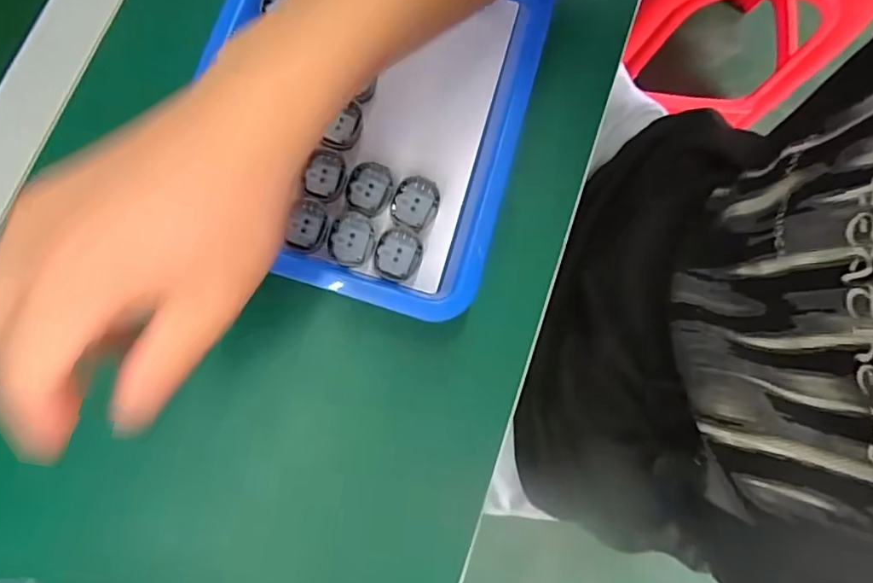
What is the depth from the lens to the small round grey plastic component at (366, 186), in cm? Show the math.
Edge pixels: (369, 162), (369, 217)
True size parallel to the image plane ~ 3.0 cm
Size in pixels = 217 - 162 = 55 px
Focal length ~ 570 px
Depth = focal length * true size / size in pixels = 570 * 3.0 / 55 = 31.1 cm
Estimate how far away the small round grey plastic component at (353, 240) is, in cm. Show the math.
Edge pixels: (350, 212), (350, 268)
True size parallel to the image plane ~ 3.0 cm
Size in pixels = 268 - 212 = 56 px
Depth = focal length * true size / size in pixels = 570 * 3.0 / 56 = 30.5 cm
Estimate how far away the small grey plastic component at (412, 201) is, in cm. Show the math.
Edge pixels: (416, 176), (416, 233)
True size parallel to the image plane ~ 3.1 cm
Size in pixels = 233 - 176 = 57 px
Depth = focal length * true size / size in pixels = 570 * 3.1 / 57 = 31.0 cm
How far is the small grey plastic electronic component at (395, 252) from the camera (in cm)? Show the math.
Edge pixels: (398, 228), (398, 283)
True size parallel to the image plane ~ 2.9 cm
Size in pixels = 283 - 228 = 55 px
Depth = focal length * true size / size in pixels = 570 * 2.9 / 55 = 30.1 cm
